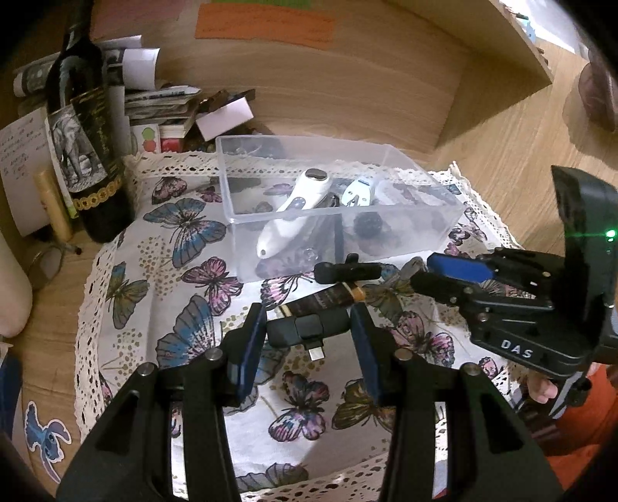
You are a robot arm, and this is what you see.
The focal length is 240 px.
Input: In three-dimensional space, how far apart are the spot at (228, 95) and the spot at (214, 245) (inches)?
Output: 8.0 in
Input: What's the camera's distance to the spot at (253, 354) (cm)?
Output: 8.6 cm
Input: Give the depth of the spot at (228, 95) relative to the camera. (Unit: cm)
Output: 25.1 cm
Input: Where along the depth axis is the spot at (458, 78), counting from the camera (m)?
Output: 0.342 m
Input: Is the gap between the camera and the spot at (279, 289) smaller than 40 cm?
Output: yes
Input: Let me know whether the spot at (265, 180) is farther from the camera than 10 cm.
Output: yes
